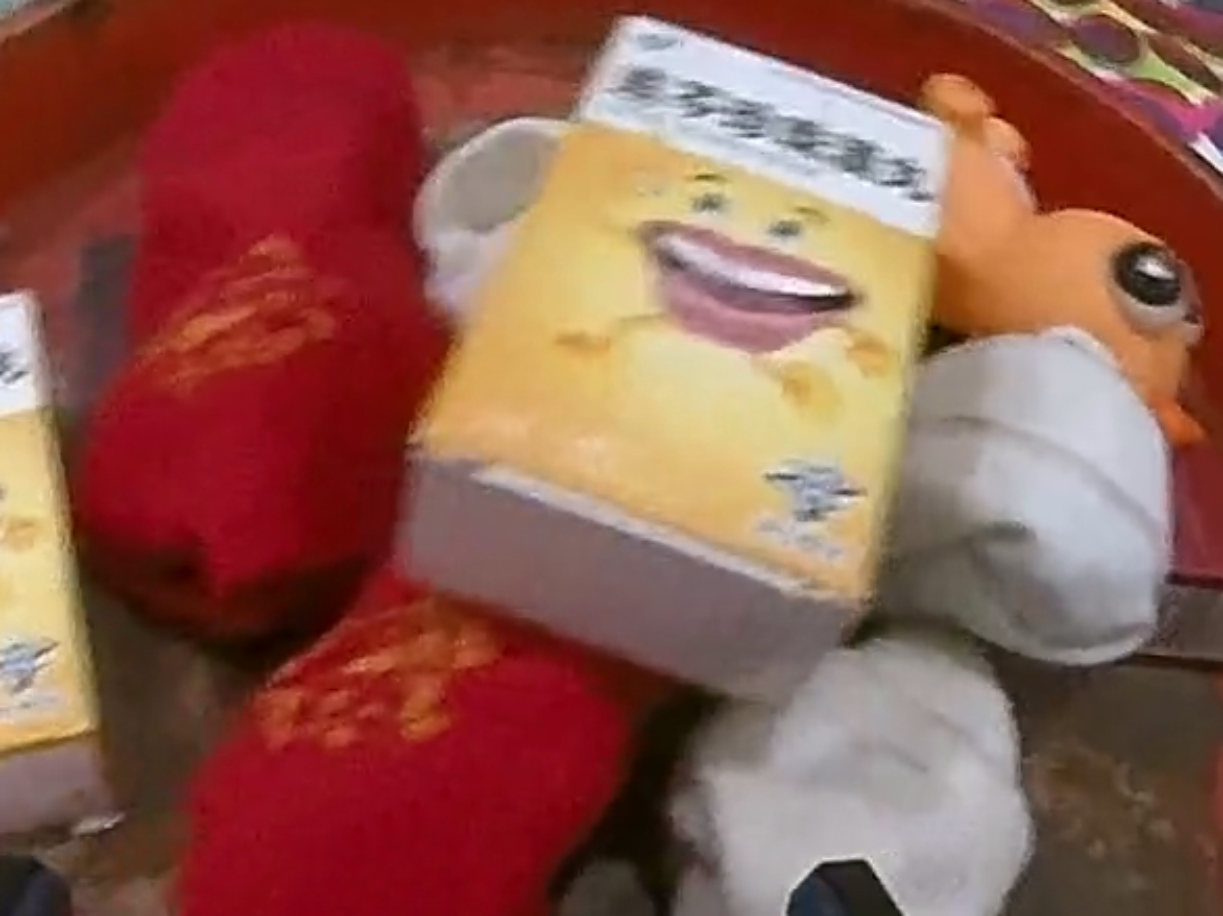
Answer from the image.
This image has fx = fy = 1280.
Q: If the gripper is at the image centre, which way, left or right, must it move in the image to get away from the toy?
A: left
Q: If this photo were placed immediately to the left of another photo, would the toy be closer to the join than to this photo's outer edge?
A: yes
